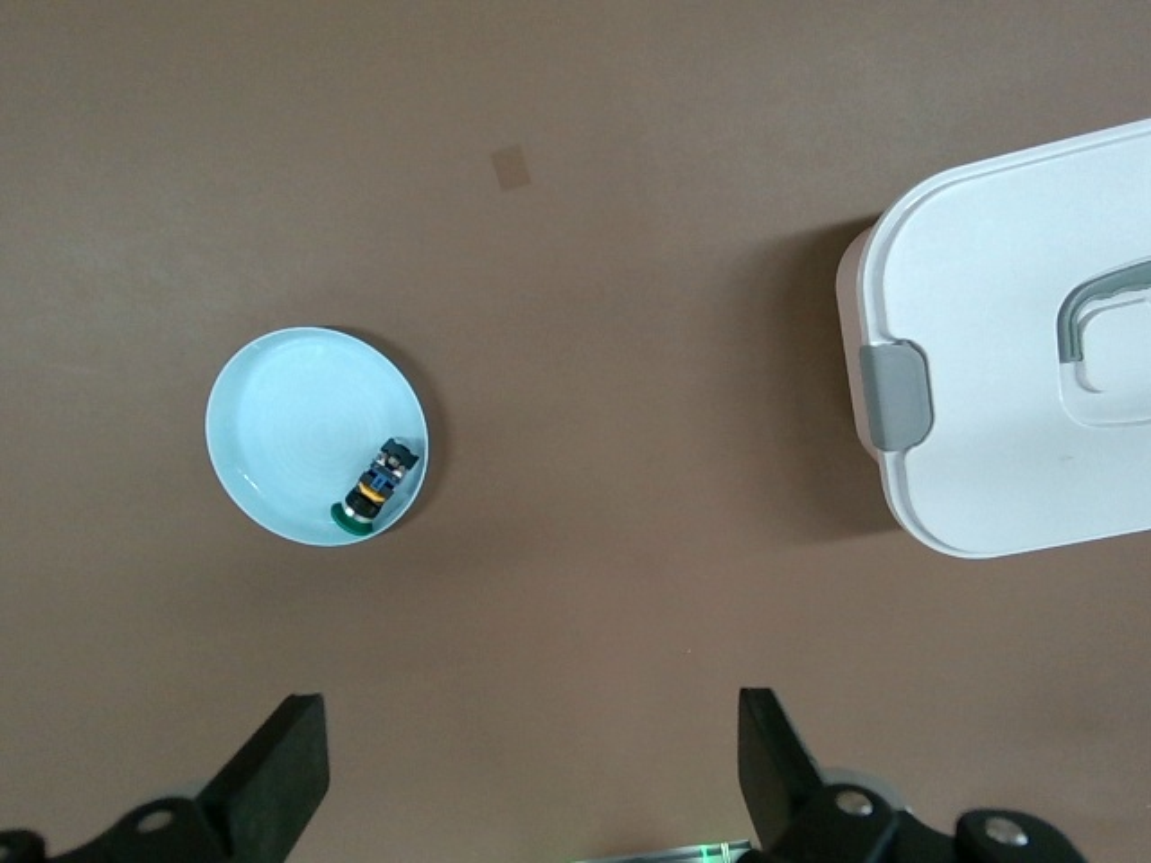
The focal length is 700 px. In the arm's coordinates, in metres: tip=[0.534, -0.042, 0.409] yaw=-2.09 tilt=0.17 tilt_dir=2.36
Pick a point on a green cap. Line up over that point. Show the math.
Green cap: pixel (349, 522)
Going straight down, the gripper lands at: (591, 386)
Error right in the image ≈ -0.199 m
Error up in the image ≈ -0.106 m
Image right, in the arm's axes = (cos(yaw), sin(yaw)) = (cos(-2.09), sin(-2.09)) = (-0.496, -0.868)
Image up, in the arm's axes = (-sin(yaw), cos(yaw)) = (0.868, -0.496)
Move = error right · image right + error up · image up = -0.199 · (-0.496, -0.868) + (-0.106) · (0.868, -0.496) = (0.007, 0.225) m
Target = tip + move = (0.534, -0.042) + (0.007, 0.225) = (0.541, 0.183) m
Distance to move = √(0.007² + 0.225²) = 0.225 m
Already lined up (within 0.02 m)? 0.225 ≥ 0.02, so no
